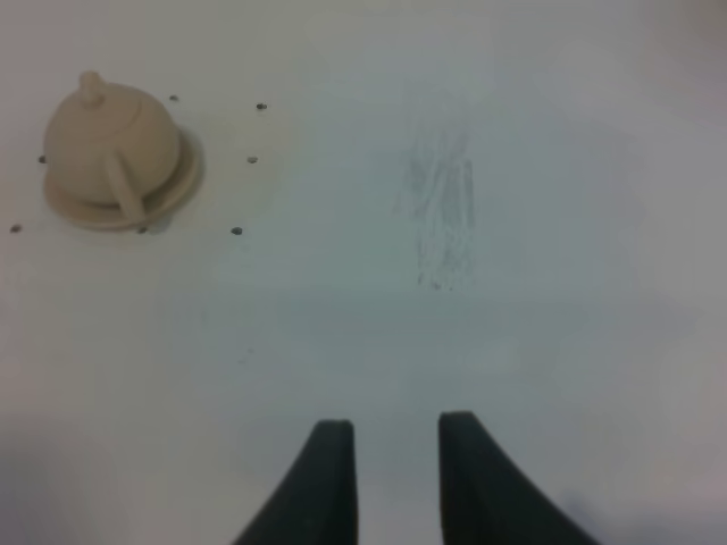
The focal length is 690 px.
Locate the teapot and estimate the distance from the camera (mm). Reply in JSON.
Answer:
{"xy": [109, 145], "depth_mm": 446}

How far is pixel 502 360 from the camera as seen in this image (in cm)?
41.3

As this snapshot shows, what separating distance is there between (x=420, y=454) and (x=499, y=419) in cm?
4.9

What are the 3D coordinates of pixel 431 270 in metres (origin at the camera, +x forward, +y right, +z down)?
(0.454, 0.043, -0.002)

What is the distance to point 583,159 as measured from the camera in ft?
1.679

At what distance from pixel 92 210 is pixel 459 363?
27.2 cm

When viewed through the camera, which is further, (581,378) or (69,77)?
(69,77)

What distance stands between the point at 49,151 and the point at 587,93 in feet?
1.315

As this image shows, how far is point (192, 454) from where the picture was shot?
1.259ft

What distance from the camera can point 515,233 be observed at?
1.546ft

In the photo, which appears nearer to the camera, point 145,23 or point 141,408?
point 141,408

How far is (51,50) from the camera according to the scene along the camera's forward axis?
0.615 metres

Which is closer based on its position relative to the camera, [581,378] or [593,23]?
[581,378]

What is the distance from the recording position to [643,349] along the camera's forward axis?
0.416 meters

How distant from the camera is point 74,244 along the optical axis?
0.475 meters

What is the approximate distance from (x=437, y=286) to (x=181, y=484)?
0.193m

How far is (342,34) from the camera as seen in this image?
0.611 metres

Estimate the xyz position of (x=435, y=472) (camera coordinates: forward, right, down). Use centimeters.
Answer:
(37.4, 3.7, 10.7)
